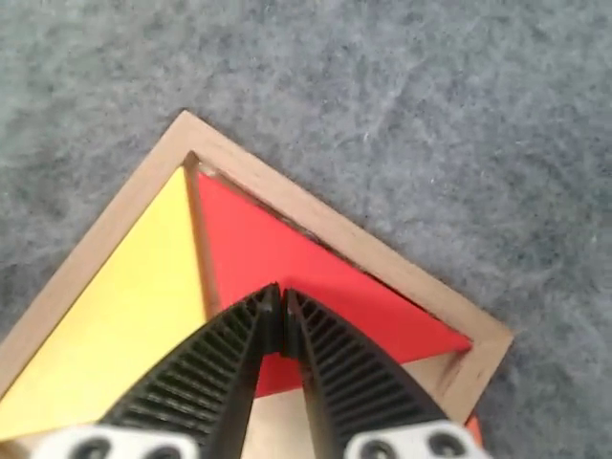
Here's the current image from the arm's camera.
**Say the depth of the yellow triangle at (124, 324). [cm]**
around 13 cm

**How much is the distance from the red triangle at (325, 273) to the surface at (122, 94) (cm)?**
around 9 cm

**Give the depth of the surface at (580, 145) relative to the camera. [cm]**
around 14 cm

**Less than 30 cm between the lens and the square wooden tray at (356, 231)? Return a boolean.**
true

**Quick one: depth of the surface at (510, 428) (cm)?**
around 13 cm

